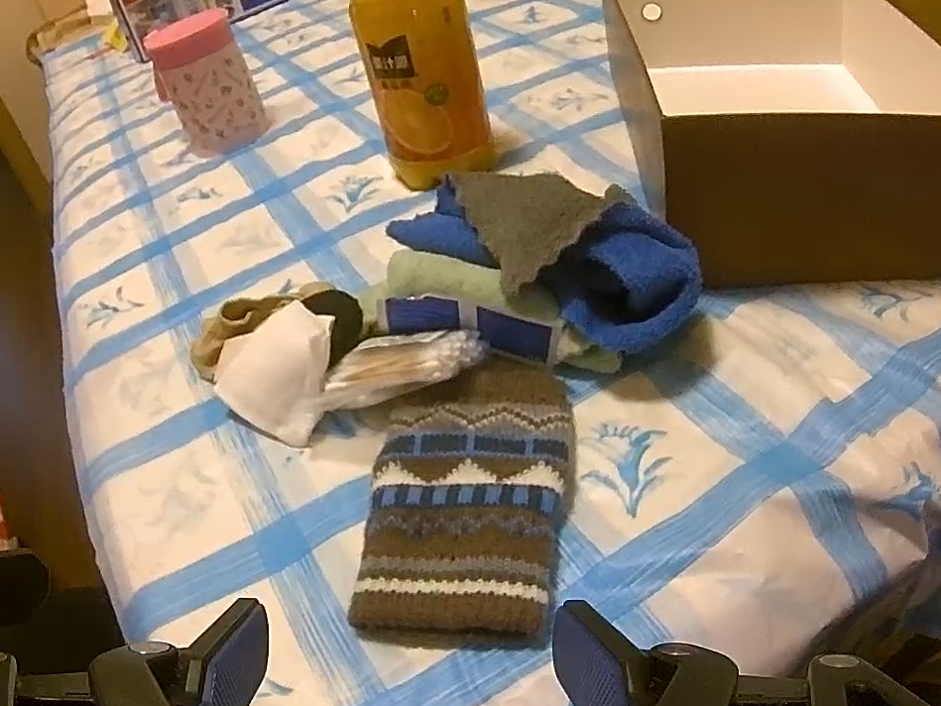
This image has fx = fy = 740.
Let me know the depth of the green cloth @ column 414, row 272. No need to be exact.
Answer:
It's about 0.39 m away.
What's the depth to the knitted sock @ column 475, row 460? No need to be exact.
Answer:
Depth: 0.35 m.
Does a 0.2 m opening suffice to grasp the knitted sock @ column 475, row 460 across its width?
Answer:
yes
